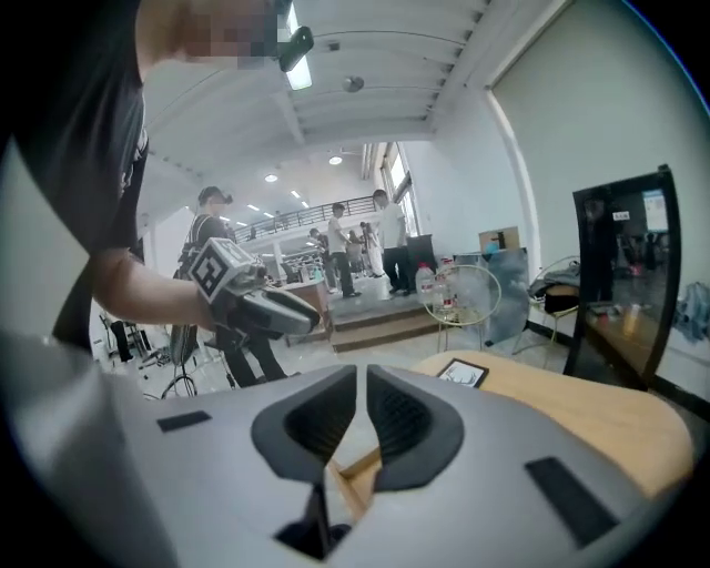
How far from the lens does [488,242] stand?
1.637 m

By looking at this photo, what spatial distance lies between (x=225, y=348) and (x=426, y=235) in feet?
9.418

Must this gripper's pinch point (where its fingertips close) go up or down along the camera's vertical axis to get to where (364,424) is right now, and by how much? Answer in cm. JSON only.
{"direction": "down", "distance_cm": 81.1}

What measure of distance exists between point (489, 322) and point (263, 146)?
11.887 feet

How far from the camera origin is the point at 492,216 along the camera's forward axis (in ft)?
4.946

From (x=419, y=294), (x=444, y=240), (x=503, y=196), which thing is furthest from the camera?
(x=444, y=240)

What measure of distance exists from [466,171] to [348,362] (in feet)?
8.696

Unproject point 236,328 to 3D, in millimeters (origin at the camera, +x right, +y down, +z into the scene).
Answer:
(-172, 66, 199)

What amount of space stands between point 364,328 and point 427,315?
2.697 ft

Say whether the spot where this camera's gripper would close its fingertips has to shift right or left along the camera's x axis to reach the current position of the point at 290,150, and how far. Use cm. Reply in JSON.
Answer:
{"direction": "left", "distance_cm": 101.9}

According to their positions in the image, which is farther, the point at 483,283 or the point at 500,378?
the point at 483,283

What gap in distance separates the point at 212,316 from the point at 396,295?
2607mm

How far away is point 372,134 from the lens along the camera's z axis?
1.977 m

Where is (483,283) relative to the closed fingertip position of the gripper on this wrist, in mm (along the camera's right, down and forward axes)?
(1048, -38, 1114)

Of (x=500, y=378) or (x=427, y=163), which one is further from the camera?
(x=427, y=163)

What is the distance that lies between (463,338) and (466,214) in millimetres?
1616

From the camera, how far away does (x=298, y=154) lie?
6.810 feet

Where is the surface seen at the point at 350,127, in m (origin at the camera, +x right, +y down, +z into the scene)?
(-0.143, -2.278, 1.929)

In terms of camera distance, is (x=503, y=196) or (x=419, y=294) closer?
(x=503, y=196)

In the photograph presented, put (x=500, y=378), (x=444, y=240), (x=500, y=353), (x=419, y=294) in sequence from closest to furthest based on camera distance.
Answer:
(x=500, y=378) → (x=500, y=353) → (x=419, y=294) → (x=444, y=240)

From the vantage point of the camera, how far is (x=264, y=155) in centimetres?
197.9

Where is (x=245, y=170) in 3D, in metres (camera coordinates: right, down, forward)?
(-1.783, -1.746, 2.021)

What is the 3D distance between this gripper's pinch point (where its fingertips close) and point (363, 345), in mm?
1772

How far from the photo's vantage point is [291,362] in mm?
1689

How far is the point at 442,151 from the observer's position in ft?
6.627

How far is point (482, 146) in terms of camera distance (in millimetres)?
1285

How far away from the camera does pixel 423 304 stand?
2172 millimetres
